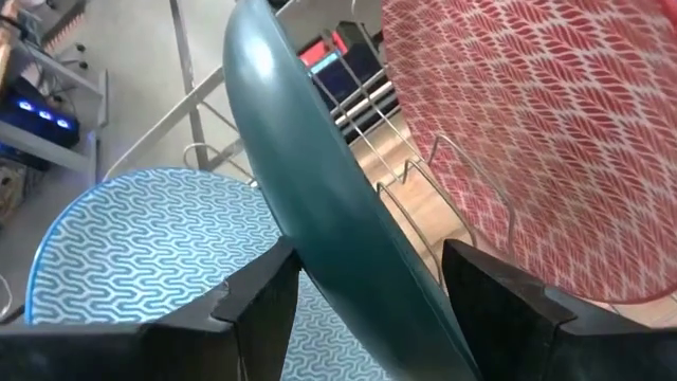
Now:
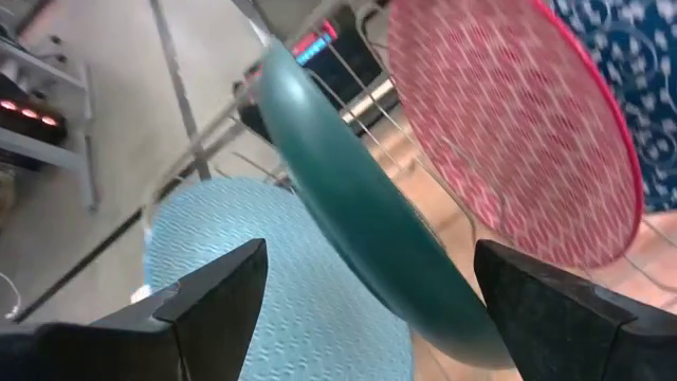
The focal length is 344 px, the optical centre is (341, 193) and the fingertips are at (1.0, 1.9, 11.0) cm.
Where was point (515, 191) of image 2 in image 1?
[528, 208]
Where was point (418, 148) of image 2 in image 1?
[416, 154]
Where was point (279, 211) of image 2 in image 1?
[251, 213]
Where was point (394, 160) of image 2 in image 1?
[388, 166]
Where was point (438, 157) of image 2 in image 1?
[437, 162]
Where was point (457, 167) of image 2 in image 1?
[459, 176]
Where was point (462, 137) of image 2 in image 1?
[467, 138]
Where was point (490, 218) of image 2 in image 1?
[495, 236]
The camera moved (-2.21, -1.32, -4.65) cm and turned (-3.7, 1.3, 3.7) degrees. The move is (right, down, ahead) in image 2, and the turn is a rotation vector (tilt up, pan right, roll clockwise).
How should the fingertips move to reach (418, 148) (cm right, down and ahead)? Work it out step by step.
In image 1: (416, 154)
Lens distortion: small
Corrected for the turn = (416, 154) rotated by (3.7, -1.3, -3.7) degrees = (405, 127)
Shift in y = 127 - 148 = -21 px
Pixels from centre = 127 - 193 = -66 px
Depth = (focal length · move down - pixels from centre · move ahead) / shift = (344 · (-1.32) - (-66) · (-4.65)) / (-21) = (-454.08 - 306.9) / (-21) = -760.98 / (-21) = 36.2 cm
Right of the camera = (x - centre x) · depth / focal length = (418 - 341) · 36.2 / 344 = 8.1 cm
Down from the camera = (y - centre y) · depth / focal length = (148 - 193) · 36.2 / 344 = -4.7 cm
From the fingertips = (right, down, depth) - fingertips = (8.1, -4.7, 36.2) - (1.0, 1.9, 11.0) = (7.1, -6.6, 25.2) cm
Between the fingers? no
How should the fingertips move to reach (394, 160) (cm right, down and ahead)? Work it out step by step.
In image 1: (388, 166)
Lens distortion: small
Corrected for the turn = (388, 166) rotated by (3.7, -1.3, -3.7) degrees = (378, 141)
Shift in y = 141 - 160 = -19 px
Pixels from centre = 141 - 193 = -52 px
Depth = (focal length · move down - pixels from centre · move ahead) / shift = (344 · (-1.32) - (-52) · (-4.65)) / (-19) = (-454.08 - 241.8) / (-19) = -695.88 / (-19) = 36.6 cm
Right of the camera = (x - centre x) · depth / focal length = (394 - 341) · 36.6 / 344 = 5.6 cm
Down from the camera = (y - centre y) · depth / focal length = (160 - 193) · 36.6 / 344 = -3.5 cm
From the fingertips = (right, down, depth) - fingertips = (5.6, -3.5, 36.6) - (1.0, 1.9, 11.0) = (4.6, -5.4, 25.6) cm
Between the fingers? no
